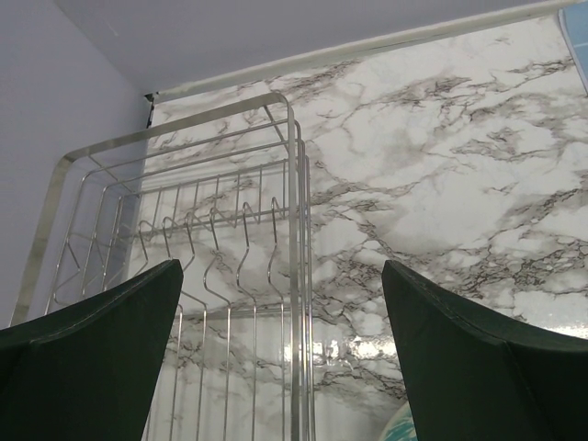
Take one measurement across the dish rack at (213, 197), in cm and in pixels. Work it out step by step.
True size ≈ 30.5 cm
Edges: (25, 272), (310, 266)
Apparent size = sqrt((310 - 25)^2 + (272 - 266)^2) = 285 px
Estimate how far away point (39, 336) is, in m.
0.07
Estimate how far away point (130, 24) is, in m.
0.47
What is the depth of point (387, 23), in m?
0.47
